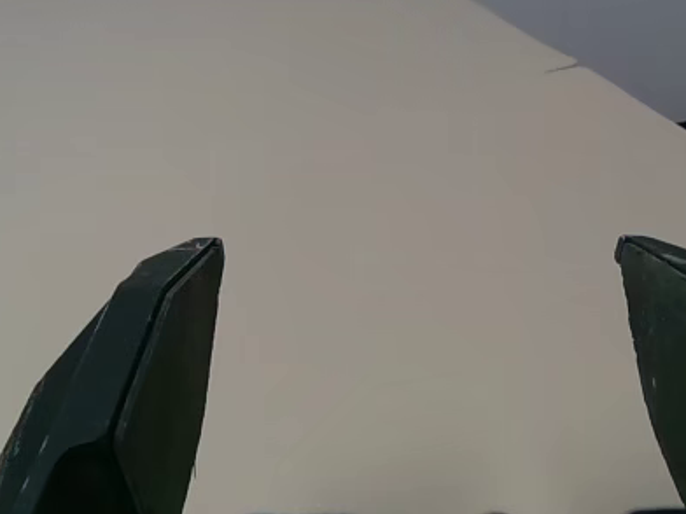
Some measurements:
[INFO] distance camera to the spot at pixel (534,172): 13 inches.
[INFO] camera proximity the spot at pixel (667,95) vs the spot at pixel (578,158): The spot at pixel (578,158).
[INFO] deeper of the spot at pixel (203,11) and the spot at pixel (580,395): The spot at pixel (203,11).
